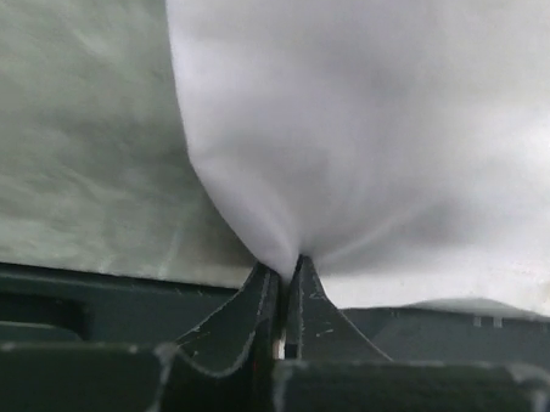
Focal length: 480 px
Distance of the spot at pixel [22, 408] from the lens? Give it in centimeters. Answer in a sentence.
The spot at pixel [22, 408] sits 3.2 cm from the camera.
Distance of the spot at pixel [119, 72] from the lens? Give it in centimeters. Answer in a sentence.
The spot at pixel [119, 72] sits 10.0 cm from the camera.
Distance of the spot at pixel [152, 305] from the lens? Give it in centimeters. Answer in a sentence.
The spot at pixel [152, 305] sits 16.0 cm from the camera.
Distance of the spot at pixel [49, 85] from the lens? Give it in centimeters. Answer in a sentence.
The spot at pixel [49, 85] sits 10.1 cm from the camera.
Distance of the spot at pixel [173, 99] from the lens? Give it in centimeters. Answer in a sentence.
The spot at pixel [173, 99] sits 10.6 cm from the camera.
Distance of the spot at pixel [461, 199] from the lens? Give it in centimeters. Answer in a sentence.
The spot at pixel [461, 199] sits 13.1 cm from the camera.
